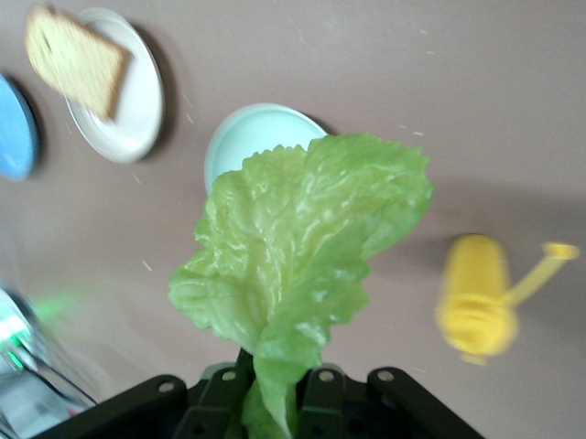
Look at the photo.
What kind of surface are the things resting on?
A plain greyish-brown surface
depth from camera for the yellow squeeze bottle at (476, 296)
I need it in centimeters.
around 24.5 cm
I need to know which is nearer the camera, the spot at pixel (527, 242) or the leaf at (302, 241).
the leaf at (302, 241)
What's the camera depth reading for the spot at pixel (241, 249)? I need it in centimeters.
around 14.2 cm
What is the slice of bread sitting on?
The slice of bread is on a white plate.
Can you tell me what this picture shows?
A black gripper holds a green lettuce leaf above a greyish-brown surface with plates, a slice of bread and a yellow object on it.
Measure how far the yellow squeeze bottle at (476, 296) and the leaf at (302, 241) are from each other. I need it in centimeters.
around 17.3 cm
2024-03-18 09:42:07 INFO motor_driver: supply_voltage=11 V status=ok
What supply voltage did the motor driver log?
The motor driver logged a supply voltage of 11 V.
